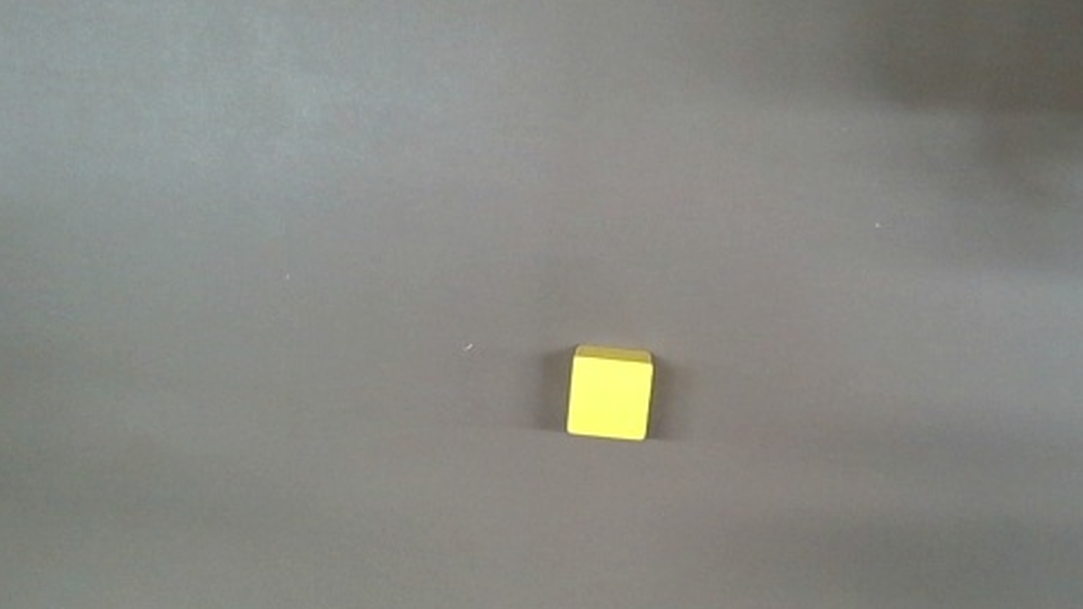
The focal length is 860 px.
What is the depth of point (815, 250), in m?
0.57
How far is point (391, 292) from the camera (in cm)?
57.7
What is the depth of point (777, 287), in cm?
57.3
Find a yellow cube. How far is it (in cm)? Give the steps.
Position in the image: (607, 404)
Opposite edges: (606, 436), (614, 350)
Span in the image = sqrt((614 - 606)^2 + (436 - 350)^2) = 86 px
Real span ≈ 5.4 cm
Distance from the camera = focal length * real span / span in the image = 860 * 5.4 / 86 = 54.0 cm
